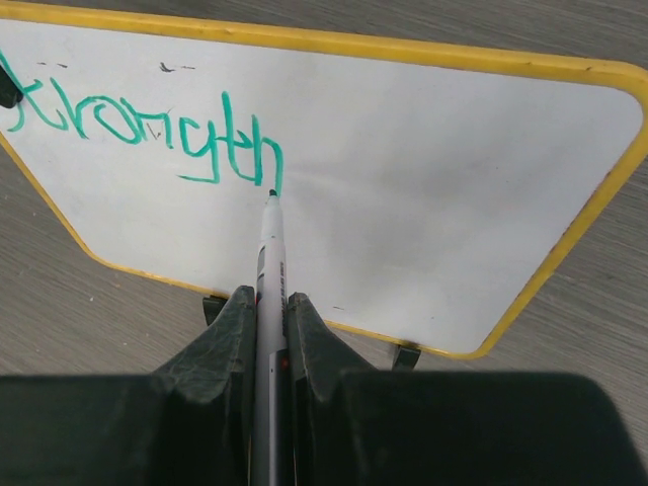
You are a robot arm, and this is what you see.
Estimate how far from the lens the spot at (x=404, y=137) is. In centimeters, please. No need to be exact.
16 cm
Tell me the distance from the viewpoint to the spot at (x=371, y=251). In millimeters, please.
225 mm
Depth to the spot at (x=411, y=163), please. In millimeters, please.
171 mm
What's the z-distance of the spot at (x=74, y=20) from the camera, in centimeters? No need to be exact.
16 cm
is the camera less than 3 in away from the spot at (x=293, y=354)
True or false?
false
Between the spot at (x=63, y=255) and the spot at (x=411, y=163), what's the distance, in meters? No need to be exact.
0.33 m
